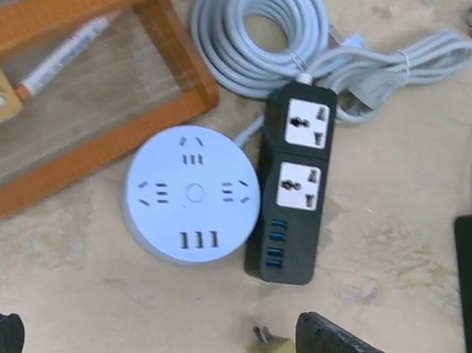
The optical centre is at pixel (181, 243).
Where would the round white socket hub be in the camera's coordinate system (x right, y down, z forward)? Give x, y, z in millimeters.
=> (9, -46, 372)
